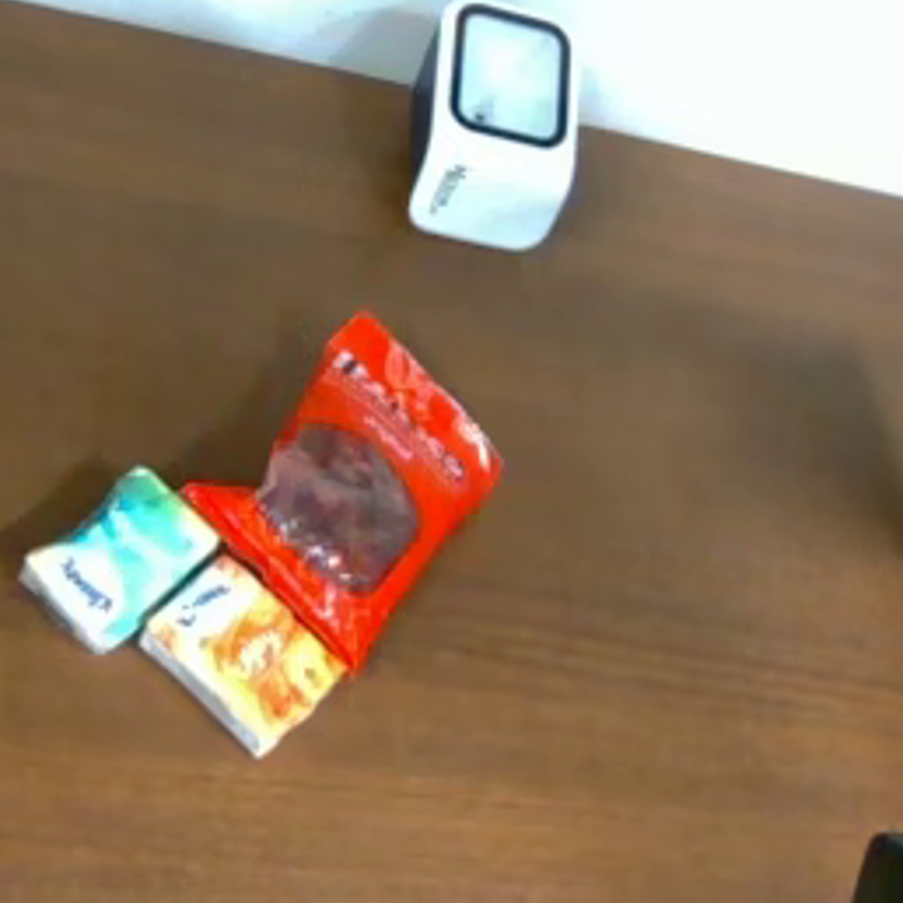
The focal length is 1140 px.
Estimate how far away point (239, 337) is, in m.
0.607
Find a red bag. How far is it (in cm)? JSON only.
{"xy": [386, 463], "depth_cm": 54.5}
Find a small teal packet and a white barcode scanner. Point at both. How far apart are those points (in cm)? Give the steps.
Small teal packet: pixel (113, 568), depth ≈ 48.6 cm
White barcode scanner: pixel (495, 85), depth ≈ 65.7 cm
Gap in the image plane ≈ 33.1 cm
Depth gap = 65.7 − 48.6 = 17.1 cm
Straight-line distance = √(gap in the image plane² + depth gap²) = √(33.1² + 17.1²) = 37.3 cm
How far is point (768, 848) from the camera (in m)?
0.535
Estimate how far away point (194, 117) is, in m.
0.683
